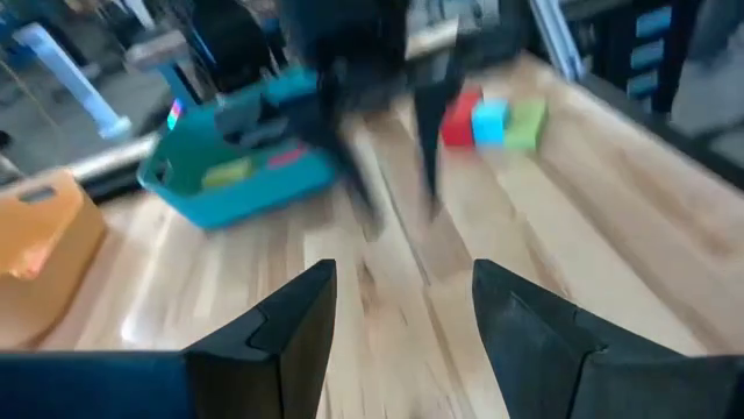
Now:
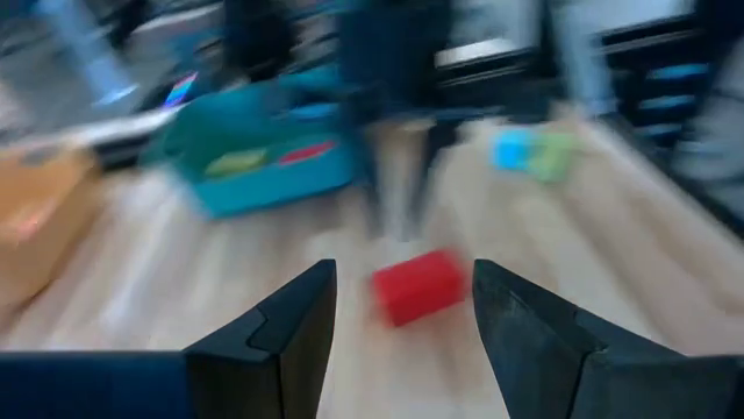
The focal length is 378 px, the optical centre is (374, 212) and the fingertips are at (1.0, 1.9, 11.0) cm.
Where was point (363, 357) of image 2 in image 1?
[364, 351]
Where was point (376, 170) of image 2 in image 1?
[358, 163]
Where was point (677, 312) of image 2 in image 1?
[671, 266]
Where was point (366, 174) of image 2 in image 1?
[349, 168]
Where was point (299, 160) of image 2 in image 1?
[282, 163]
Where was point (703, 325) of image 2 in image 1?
[701, 278]
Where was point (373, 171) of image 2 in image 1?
[356, 164]
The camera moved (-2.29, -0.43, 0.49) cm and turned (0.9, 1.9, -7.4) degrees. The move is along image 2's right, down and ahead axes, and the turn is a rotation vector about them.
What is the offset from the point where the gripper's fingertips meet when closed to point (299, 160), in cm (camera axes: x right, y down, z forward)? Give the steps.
Same point in image 1: (282, 163)
Lens distortion: small
Without the rotation = (282, 163) rotated by (-0.9, -1.9, 7.4) degrees = (276, 156)
Disparity in x = 276 - 299 = -23 px
Pixels from centre = 276 - 374 = -98 px
Depth = (focal length · move right - pixels from centre · move ahead) / disparity = (378 · (-2.29) - (-98) · 0.49) / (-23) = (-865.62 - (-48.02)) / (-23) = -817.6 / (-23) = 35.5 cm
Right of the camera = (x - centre x) · depth / focal length = (299 - 374) · 35.5 / 378 = -7.0 cm
Down from the camera = (y - centre y) · depth / focal length = (160 - 212) · 35.5 / 378 = -4.9 cm
From the fingertips = (right, down, depth) - fingertips = (-7.0, -4.9, 35.5) - (1.0, 1.9, 11.0) = (-8.0, -6.8, 24.5) cm
Would the fingertips close on that exact spot? no
